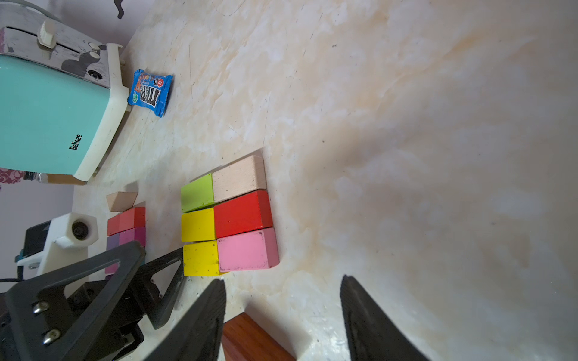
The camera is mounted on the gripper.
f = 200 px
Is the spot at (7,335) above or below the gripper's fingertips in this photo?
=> Below.
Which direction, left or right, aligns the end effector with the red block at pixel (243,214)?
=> Left.
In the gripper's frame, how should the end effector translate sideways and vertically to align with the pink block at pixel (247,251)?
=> Left by 31 mm, then down by 47 mm.
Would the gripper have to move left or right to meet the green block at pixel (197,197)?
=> Left.
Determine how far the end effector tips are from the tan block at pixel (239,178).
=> 117 mm.
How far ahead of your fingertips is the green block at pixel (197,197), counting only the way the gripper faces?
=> 130 mm.
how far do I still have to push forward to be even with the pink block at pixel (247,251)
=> 67 mm.
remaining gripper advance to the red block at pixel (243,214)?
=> 86 mm.
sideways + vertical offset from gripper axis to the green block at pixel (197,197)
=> Left by 96 mm, then down by 36 mm.
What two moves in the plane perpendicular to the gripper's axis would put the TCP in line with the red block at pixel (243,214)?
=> Left by 36 mm, then down by 25 mm.
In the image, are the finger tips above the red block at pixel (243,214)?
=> No.
